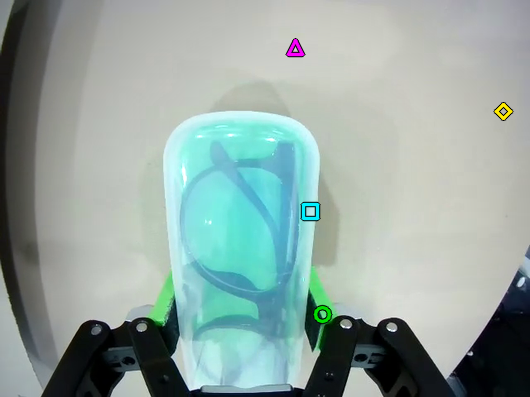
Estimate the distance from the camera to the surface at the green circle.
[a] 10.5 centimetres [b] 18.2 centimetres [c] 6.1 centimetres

[a] 10.5 centimetres

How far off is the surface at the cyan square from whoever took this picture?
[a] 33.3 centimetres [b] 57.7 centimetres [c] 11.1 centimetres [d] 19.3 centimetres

[c] 11.1 centimetres

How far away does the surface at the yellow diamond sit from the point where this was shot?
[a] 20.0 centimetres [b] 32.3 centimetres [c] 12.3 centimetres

[c] 12.3 centimetres

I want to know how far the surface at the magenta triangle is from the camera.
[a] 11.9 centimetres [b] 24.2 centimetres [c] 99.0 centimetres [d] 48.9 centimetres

[a] 11.9 centimetres

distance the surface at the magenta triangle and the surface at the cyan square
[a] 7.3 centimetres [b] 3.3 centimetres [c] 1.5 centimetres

[a] 7.3 centimetres

